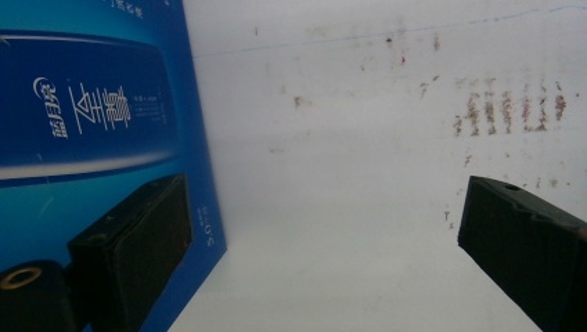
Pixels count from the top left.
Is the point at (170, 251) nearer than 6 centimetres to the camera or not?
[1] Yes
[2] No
[2] No
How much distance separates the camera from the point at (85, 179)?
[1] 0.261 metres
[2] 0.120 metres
[2] 0.120 metres
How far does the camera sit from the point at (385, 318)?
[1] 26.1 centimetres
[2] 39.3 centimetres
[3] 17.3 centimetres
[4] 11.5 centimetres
[1] 26.1 centimetres
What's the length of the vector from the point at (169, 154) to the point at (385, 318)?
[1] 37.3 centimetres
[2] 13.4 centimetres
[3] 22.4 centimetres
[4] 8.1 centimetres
[3] 22.4 centimetres
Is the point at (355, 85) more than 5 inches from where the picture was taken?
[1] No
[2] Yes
[2] Yes
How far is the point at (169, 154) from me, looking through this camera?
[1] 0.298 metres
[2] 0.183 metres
[2] 0.183 metres
